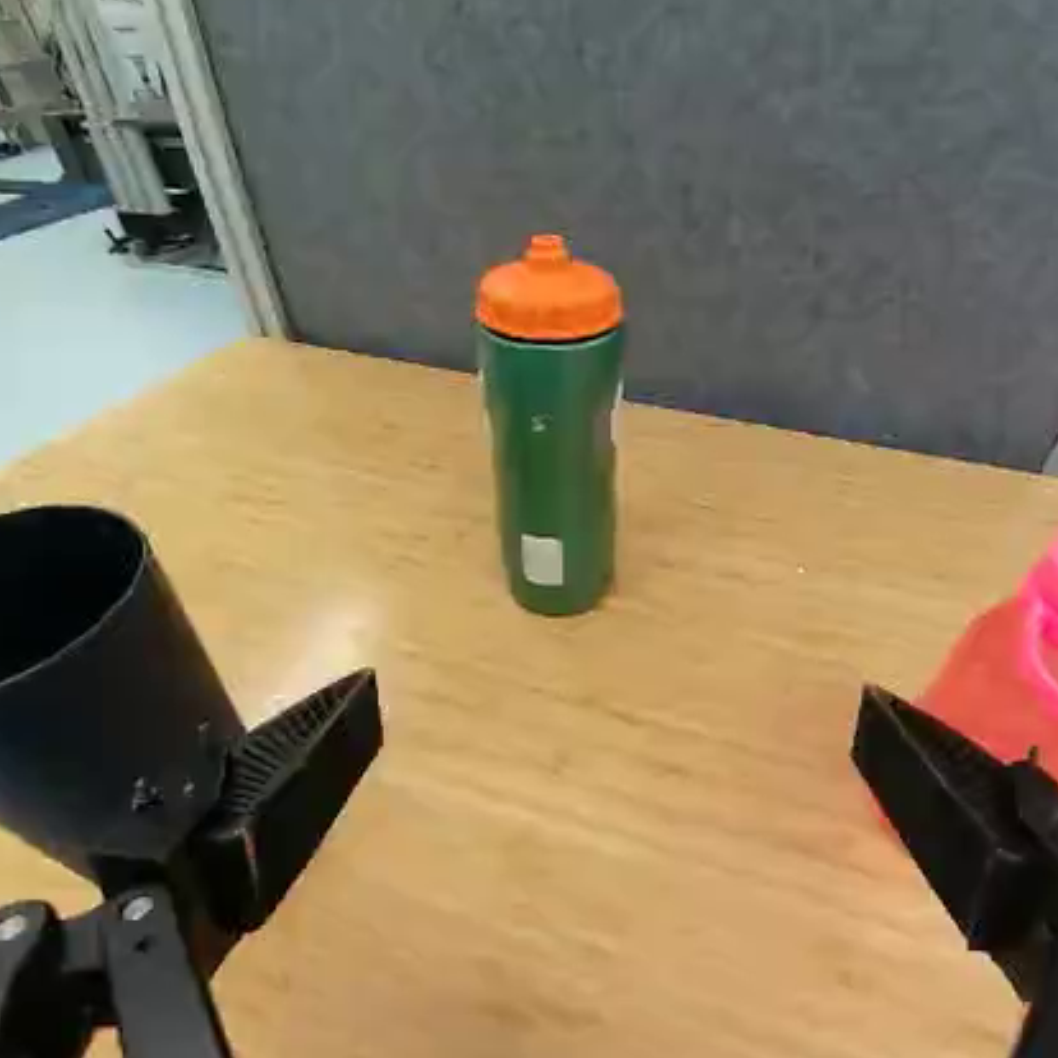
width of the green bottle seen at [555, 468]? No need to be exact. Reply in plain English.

Side to side, the width of the green bottle seen at [555, 468] is about 66 millimeters.

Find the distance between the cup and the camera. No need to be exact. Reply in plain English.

The distance between the lens and the cup is 162 millimeters.

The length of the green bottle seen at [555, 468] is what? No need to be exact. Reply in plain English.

The physical length of the green bottle seen at [555, 468] comes to roughly 219 millimeters.

